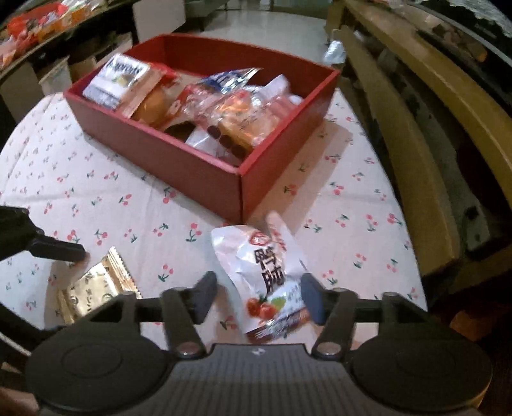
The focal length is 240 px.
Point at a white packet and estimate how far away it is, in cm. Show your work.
Location: (265, 268)
Opposite edges: (235, 287), (303, 264)
Apparent size = sqrt((303 - 235)^2 + (287 - 264)^2) = 72 px
Actual size: about 4.8 cm
Distance = focal length * actual size / apparent size = 240 * 4.8 / 72 = 16.0 cm
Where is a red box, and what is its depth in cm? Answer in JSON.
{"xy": [232, 191], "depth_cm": 15.2}
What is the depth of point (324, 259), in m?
0.19
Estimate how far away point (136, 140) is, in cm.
17.1
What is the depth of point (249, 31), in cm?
121.6
